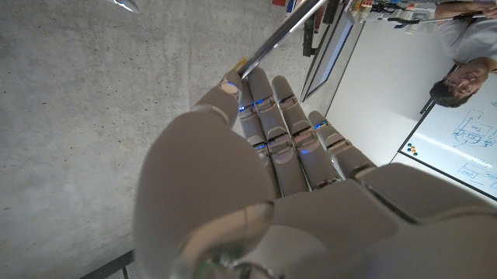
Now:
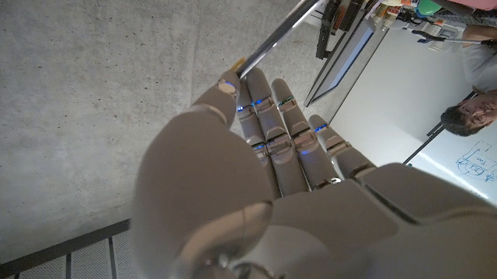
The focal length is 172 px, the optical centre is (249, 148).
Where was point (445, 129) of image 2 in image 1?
[436, 104]
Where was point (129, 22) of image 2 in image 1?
[125, 49]
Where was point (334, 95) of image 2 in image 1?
[325, 90]
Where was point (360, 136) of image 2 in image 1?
[356, 126]
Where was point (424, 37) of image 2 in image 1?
[400, 23]
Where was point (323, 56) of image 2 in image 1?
[310, 53]
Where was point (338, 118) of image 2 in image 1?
[332, 111]
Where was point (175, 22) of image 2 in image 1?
[168, 43]
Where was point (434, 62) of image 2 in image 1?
[413, 44]
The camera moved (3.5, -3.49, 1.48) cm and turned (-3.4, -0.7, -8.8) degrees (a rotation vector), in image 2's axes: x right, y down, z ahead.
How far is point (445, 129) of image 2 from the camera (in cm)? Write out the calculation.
Same point in image 1: (436, 104)
Lens distortion: small
With the camera's turn undone = (436, 104) rotated by (3.4, 0.7, 8.8) degrees = (448, 123)
Shift in y = 123 - 129 = -6 px, too small to triangulate
Depth by eye ≈ 132.4 cm
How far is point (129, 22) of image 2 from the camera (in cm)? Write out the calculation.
Same point in image 1: (125, 49)
Lens distortion: small, but non-square pixels can throw off triangulation
Depth by eye ≈ 67.5 cm
